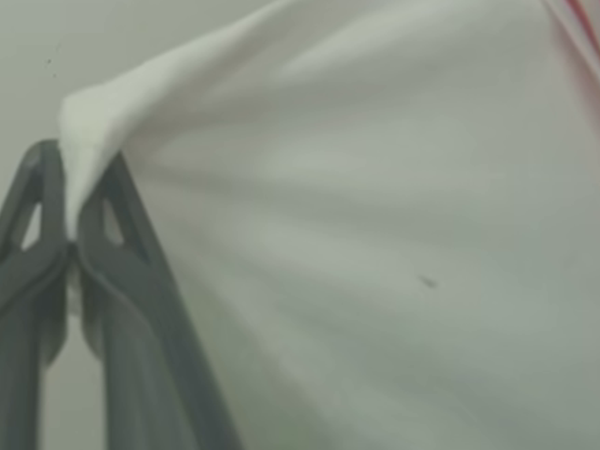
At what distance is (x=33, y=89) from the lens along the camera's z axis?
0.556m

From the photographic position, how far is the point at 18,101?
0.551m

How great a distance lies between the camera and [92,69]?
0.570m

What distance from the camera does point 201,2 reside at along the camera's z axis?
24.37 inches

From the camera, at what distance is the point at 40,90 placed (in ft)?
1.832

